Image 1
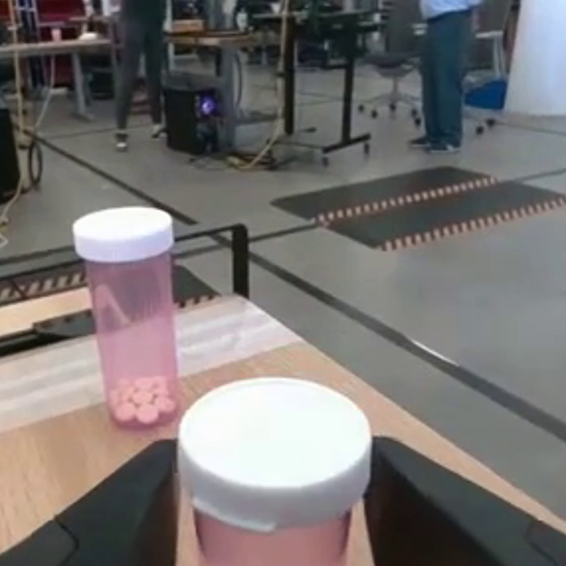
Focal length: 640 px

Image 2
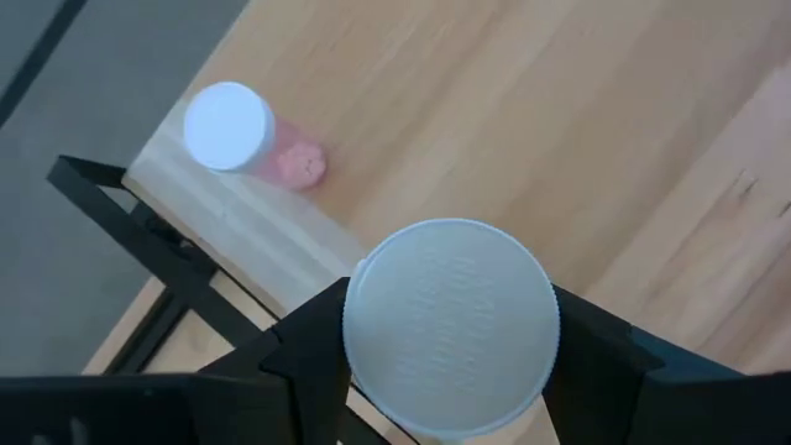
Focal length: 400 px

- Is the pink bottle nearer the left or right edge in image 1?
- left
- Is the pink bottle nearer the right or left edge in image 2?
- left
